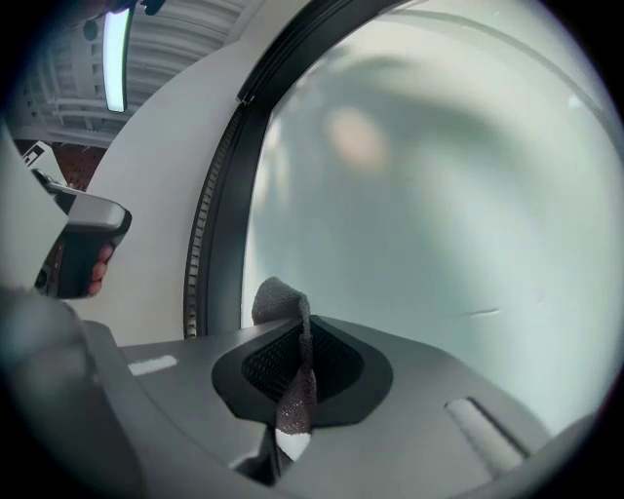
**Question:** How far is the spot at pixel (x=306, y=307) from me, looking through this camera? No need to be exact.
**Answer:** 11 cm

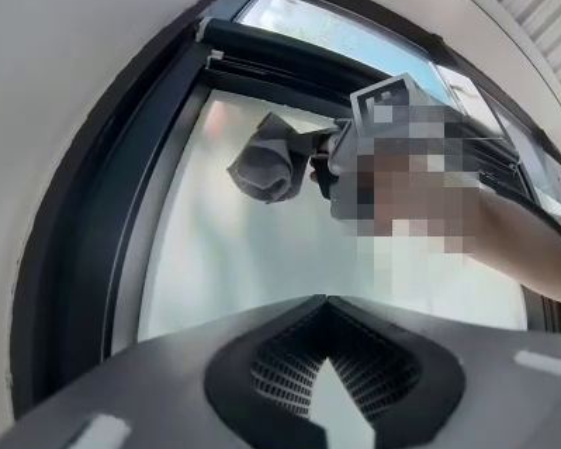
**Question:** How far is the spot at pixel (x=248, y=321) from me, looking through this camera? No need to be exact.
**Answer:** 9 cm

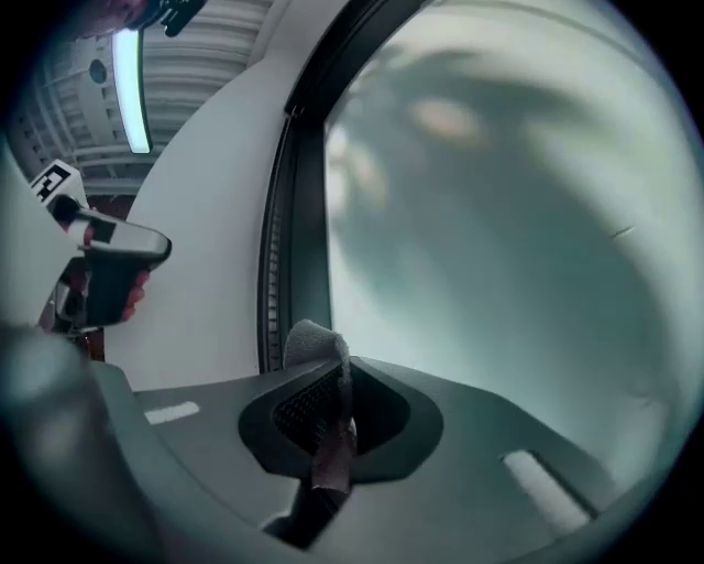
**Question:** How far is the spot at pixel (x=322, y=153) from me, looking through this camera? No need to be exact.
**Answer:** 32 cm

